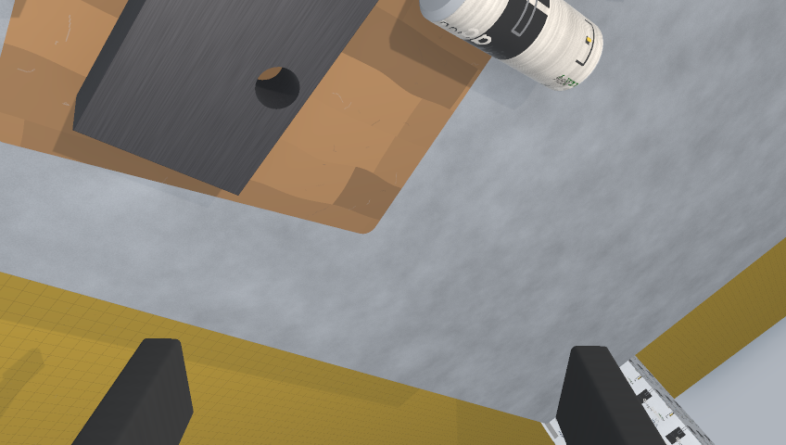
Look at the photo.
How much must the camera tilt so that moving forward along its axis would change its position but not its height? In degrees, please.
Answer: 44 deg
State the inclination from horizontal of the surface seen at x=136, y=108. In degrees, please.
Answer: 0 deg
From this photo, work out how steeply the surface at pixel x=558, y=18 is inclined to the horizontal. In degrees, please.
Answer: 34 deg
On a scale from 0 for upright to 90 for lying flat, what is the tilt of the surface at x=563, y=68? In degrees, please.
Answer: 70 deg
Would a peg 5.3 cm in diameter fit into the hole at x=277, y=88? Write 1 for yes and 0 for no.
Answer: 0
